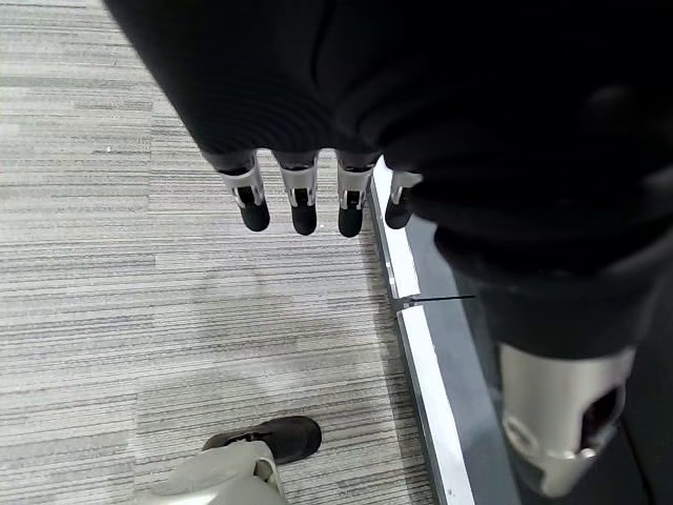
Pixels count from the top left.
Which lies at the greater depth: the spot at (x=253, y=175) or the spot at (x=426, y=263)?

The spot at (x=426, y=263).

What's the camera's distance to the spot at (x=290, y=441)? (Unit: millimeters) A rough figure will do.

521 millimetres.

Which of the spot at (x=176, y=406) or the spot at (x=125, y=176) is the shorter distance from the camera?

The spot at (x=176, y=406).

